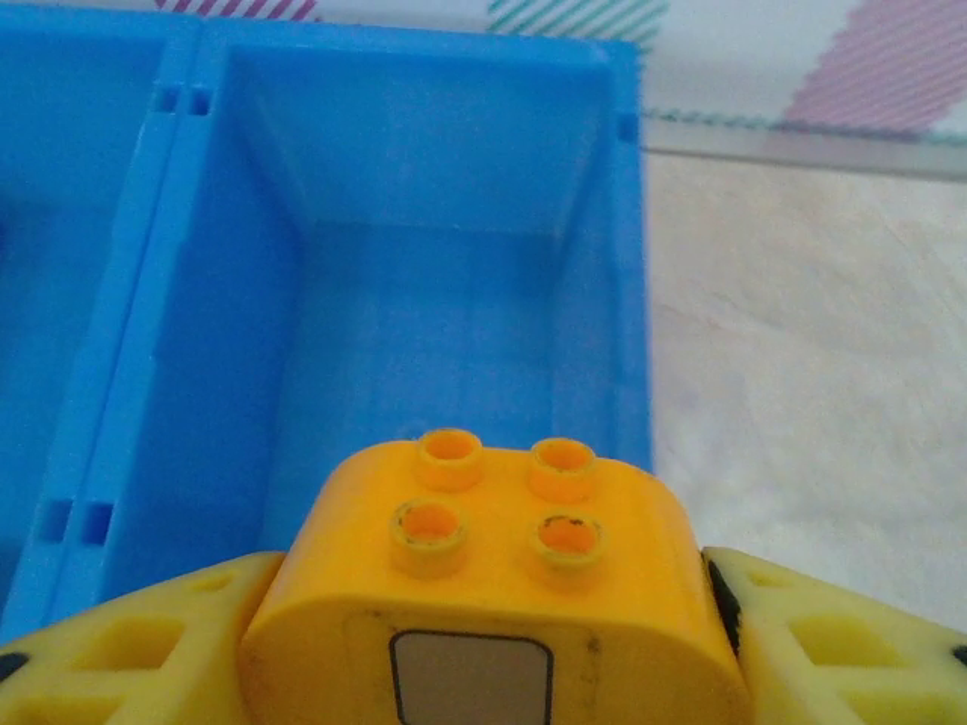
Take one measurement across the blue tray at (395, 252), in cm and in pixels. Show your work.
Physical size ≈ 14.9 cm
Edge pixels: (128, 321), (643, 304)
Apparent size = √((643 - 128)² + (321 - 304)²) = 515 px
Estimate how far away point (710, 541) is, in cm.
26.3
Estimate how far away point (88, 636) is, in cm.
6.5
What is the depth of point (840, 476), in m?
0.27
